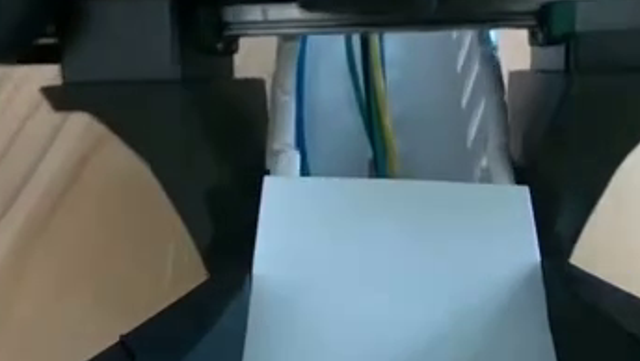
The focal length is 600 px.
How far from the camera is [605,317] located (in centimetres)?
7.8

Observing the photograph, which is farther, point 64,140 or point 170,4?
point 64,140

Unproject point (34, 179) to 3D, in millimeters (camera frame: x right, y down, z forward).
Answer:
(-76, 0, 167)

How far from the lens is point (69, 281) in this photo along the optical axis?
0.151 m

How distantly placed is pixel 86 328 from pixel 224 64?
71 mm

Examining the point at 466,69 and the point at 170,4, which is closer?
the point at 170,4

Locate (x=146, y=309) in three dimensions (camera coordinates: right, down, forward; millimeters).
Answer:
(-41, 31, 146)

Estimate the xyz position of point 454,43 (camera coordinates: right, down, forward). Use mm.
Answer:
(32, -32, 139)

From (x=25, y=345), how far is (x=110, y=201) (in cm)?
4.0

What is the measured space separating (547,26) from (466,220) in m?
0.039

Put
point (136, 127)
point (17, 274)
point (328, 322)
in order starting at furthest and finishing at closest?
point (17, 274), point (136, 127), point (328, 322)

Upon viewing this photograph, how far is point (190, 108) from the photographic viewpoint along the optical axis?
11.3 cm

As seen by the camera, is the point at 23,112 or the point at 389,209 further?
the point at 23,112

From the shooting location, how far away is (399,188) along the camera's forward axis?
0.107m

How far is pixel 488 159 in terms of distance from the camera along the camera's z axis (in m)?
0.120

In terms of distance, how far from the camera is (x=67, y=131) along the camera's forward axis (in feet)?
0.574

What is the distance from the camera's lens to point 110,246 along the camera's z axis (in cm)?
15.5

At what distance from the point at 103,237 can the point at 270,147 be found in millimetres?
59

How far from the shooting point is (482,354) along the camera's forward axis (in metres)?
0.090

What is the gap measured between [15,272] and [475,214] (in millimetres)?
114

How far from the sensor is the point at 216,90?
0.384 feet

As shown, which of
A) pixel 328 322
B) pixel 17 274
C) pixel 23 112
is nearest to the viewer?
pixel 328 322
